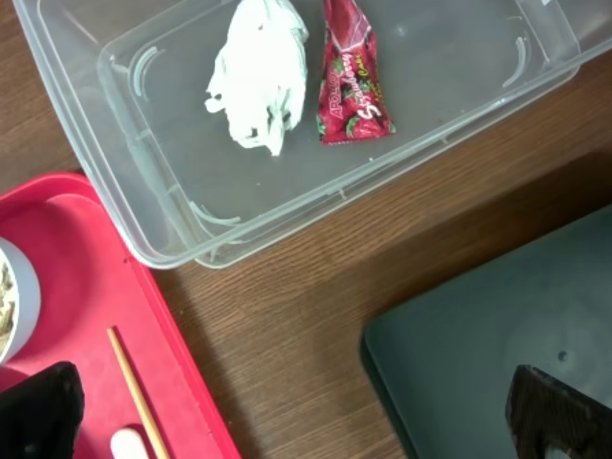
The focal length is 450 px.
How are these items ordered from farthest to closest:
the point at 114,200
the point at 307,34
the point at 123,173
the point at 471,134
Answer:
the point at 471,134, the point at 307,34, the point at 123,173, the point at 114,200

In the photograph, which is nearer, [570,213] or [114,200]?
[114,200]

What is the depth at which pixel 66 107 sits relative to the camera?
226mm

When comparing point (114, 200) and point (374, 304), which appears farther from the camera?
point (374, 304)

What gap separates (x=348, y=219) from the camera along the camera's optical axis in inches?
12.85

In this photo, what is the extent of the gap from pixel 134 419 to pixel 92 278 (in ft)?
0.345

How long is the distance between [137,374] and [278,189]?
0.167 metres

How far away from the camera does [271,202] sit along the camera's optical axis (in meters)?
0.323

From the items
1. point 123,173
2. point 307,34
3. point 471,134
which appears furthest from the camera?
point 471,134

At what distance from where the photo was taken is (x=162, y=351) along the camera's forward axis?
0.317m

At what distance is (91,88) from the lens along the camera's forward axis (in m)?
0.268

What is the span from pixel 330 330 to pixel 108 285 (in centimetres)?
16.4

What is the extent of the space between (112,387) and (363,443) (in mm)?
183

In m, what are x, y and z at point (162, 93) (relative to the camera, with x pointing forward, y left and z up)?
(0.326, 0.107, 0.101)

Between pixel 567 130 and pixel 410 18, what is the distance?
0.143 metres

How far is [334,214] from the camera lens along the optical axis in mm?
326

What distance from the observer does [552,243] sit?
12.75 inches

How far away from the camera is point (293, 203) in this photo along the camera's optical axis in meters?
0.228

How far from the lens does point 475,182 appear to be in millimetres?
328

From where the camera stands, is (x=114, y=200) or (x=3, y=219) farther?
(x=3, y=219)

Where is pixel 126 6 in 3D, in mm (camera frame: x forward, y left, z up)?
(306, 127, 157)

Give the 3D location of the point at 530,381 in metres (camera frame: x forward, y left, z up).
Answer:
(0.088, -0.044, -0.030)

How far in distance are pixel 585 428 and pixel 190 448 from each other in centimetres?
29.9
